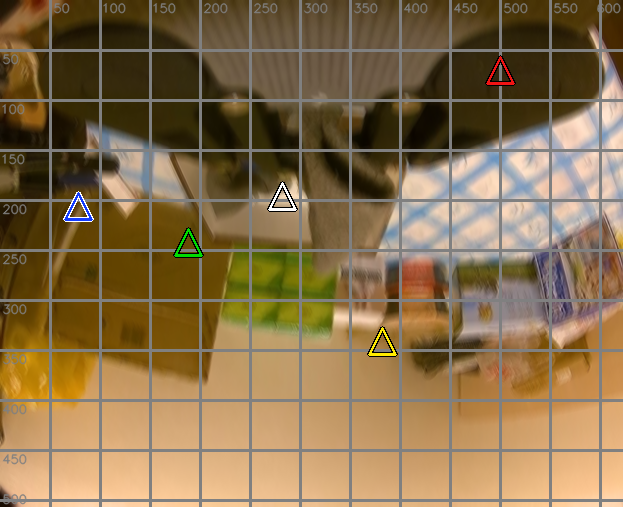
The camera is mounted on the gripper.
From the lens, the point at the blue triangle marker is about 78.3 cm away.
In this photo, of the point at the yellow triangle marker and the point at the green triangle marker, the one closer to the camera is the point at the green triangle marker.
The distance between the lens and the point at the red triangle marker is 4.1 cm.
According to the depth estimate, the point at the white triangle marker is 61.4 cm from the camera.
